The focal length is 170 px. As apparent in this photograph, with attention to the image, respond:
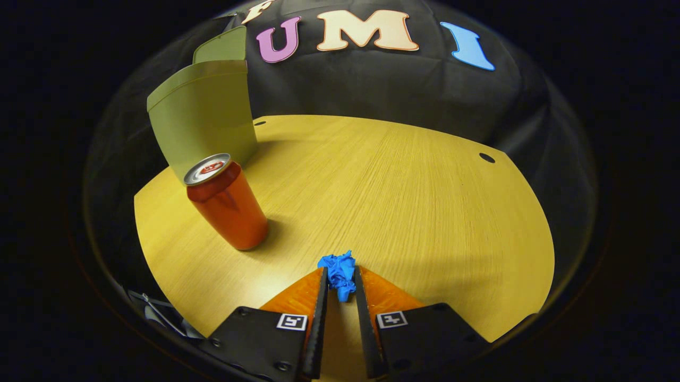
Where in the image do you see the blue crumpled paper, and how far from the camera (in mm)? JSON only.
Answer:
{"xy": [339, 273], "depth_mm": 136}

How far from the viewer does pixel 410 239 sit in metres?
0.190

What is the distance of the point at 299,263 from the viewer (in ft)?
0.563

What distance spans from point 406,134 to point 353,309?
510mm

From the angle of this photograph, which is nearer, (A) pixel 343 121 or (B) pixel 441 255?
(B) pixel 441 255

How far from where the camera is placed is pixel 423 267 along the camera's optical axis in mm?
159

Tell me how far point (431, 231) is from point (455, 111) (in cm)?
54.2

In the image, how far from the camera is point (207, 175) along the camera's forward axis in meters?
0.114

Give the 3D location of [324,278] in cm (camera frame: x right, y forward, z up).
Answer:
(-1.3, 12.3, -7.7)

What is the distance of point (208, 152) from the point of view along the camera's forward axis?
229 millimetres

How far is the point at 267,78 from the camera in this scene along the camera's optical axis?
1.875 feet

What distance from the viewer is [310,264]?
0.171 metres

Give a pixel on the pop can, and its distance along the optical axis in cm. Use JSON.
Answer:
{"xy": [227, 203], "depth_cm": 13.5}

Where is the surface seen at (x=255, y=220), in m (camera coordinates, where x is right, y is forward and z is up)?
(-0.097, 0.175, -0.033)

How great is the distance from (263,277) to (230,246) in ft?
0.239

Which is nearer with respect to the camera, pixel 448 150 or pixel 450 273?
pixel 450 273

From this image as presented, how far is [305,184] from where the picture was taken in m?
0.277

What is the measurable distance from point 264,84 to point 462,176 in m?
0.911

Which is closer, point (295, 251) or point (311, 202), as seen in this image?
point (295, 251)

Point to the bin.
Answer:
(202, 119)

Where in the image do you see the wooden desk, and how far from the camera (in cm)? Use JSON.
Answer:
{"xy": [403, 196], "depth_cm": 25.0}
